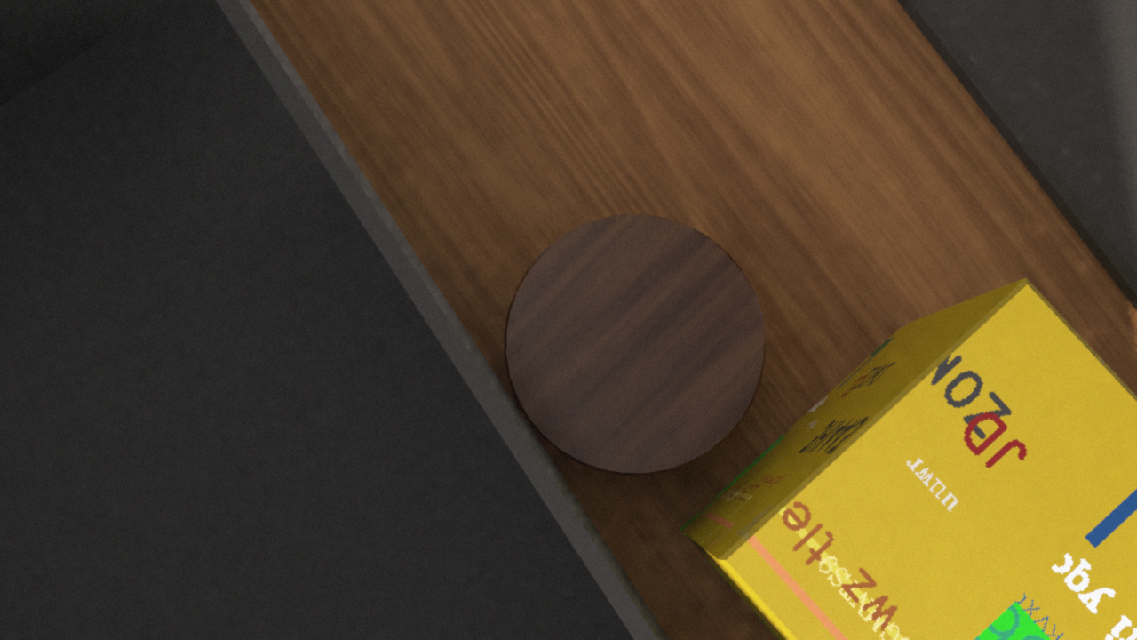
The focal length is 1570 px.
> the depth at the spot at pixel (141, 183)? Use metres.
That's 0.331 m.
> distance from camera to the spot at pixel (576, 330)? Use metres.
It's roughly 0.300 m from the lens.
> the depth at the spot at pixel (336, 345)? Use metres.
Around 0.328 m.
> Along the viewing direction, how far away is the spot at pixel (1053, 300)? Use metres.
Close to 0.331 m.
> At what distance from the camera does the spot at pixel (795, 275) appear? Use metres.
That's 0.332 m.
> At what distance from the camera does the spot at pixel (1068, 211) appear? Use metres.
Somewhere near 0.326 m.
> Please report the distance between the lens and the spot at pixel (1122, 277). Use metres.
About 0.324 m from the camera.
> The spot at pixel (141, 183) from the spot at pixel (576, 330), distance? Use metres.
About 0.102 m.
